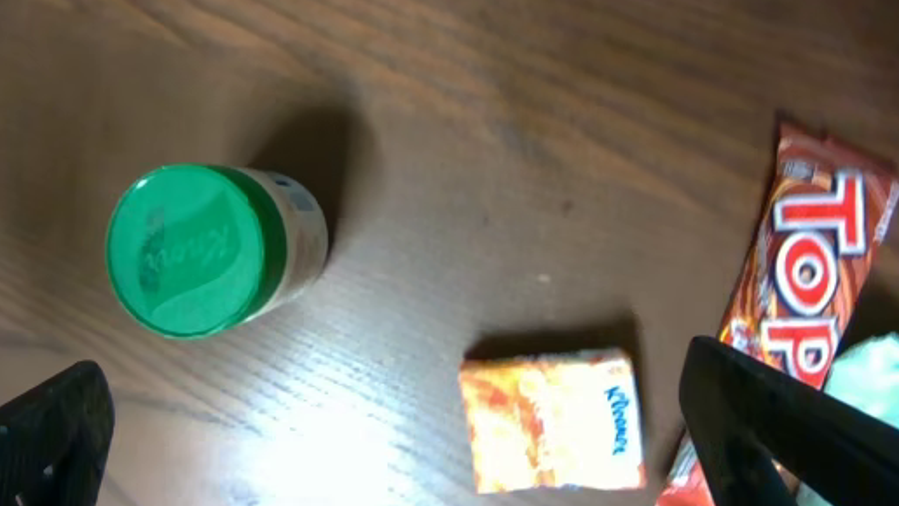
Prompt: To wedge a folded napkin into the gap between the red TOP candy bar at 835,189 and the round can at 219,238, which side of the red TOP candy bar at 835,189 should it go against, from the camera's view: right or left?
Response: left

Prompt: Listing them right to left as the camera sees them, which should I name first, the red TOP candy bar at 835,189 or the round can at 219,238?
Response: the red TOP candy bar

